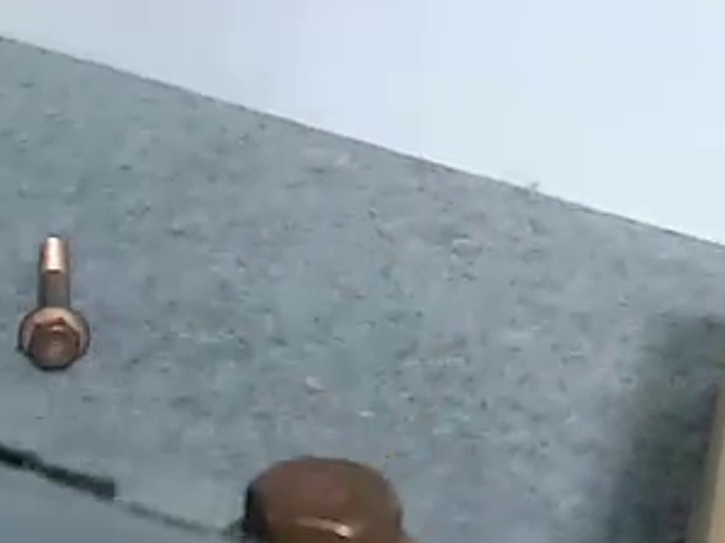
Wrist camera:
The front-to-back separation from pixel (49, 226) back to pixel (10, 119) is 8.7 cm.
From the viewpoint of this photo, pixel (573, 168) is 46.6 cm away.
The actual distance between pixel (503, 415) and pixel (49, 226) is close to 19.1 cm.
